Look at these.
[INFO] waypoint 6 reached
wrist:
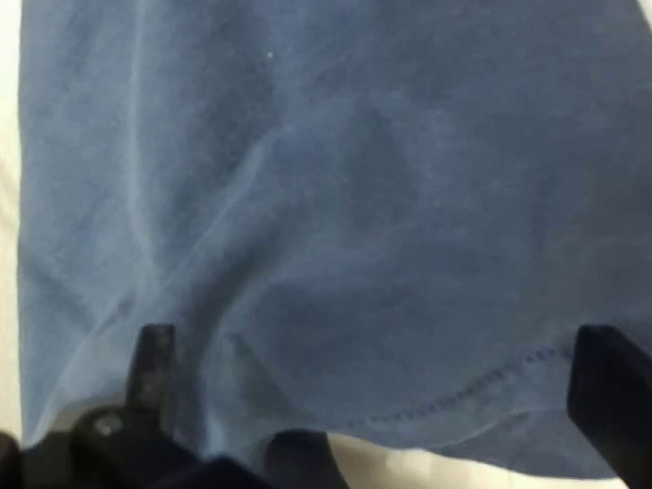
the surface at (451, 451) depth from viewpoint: 8.0 in
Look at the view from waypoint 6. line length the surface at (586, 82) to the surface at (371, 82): 1.8 in
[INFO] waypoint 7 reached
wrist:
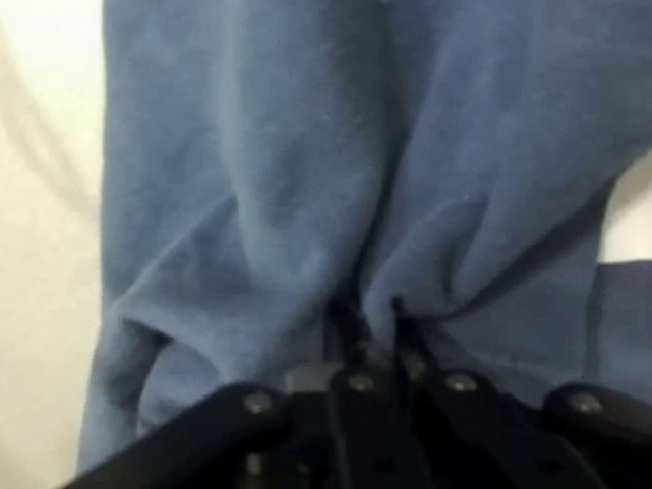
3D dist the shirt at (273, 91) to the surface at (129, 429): 4.2 in
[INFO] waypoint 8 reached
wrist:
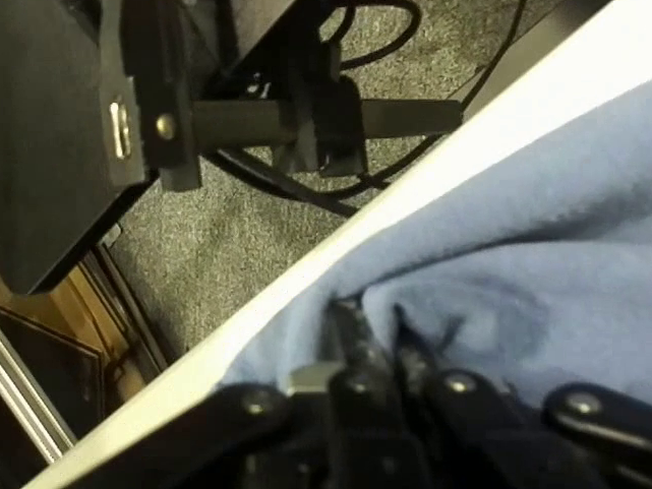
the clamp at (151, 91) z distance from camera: 9.3 in
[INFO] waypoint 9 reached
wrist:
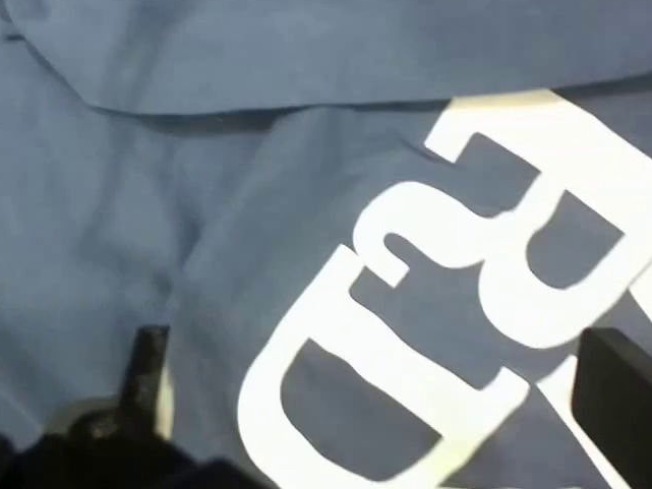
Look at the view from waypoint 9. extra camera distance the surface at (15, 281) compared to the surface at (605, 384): 9.1 in
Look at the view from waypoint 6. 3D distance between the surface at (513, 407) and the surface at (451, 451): 1.1 in
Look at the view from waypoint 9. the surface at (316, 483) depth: 14.8 in
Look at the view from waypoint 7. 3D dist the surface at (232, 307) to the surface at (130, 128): 2.3 in
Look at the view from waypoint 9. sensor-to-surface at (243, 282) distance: 14.2 in
